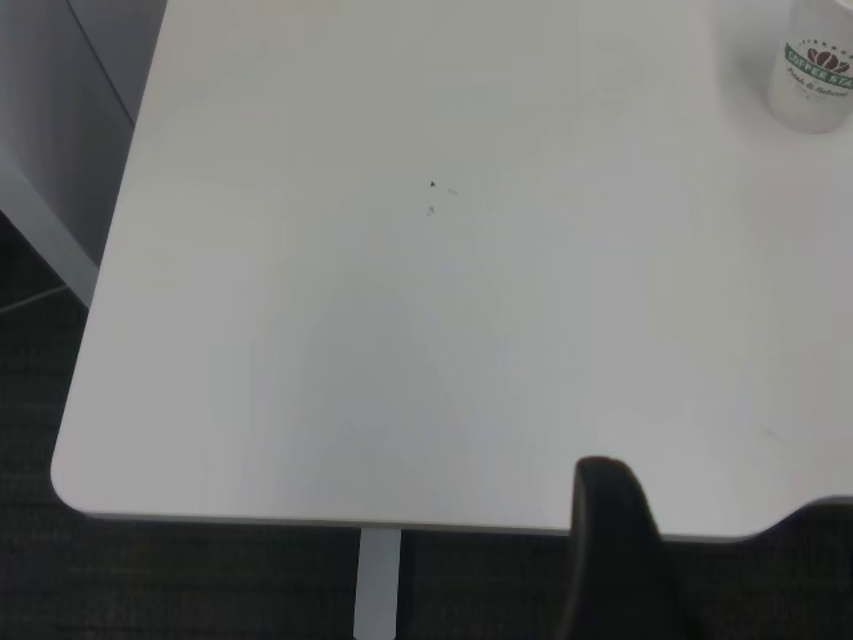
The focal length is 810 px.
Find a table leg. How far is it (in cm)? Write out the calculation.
Pixel: (368, 620)
Endpoints: (358, 583), (398, 585)
Size in pixels = √((398 − 358)² + (585 − 583)²) = 40 px
Real size ≈ 6.3 cm
Depth = focal length × real size / size in pixels = 810 × 6.3 / 40 = 127.6 cm
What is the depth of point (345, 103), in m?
0.601
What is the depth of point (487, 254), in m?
0.543
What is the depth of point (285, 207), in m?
0.564
